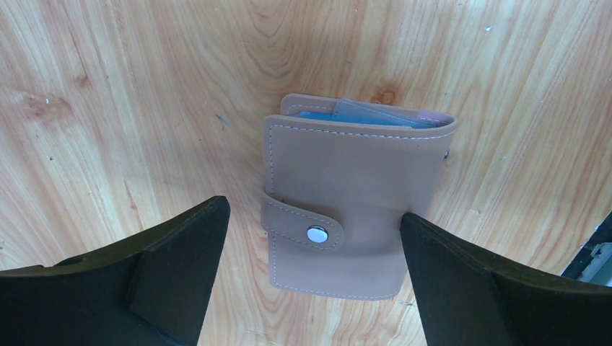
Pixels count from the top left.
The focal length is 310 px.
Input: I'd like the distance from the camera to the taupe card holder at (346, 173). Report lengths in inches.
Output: 5.1 inches.
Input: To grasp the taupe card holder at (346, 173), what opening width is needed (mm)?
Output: 75 millimeters.
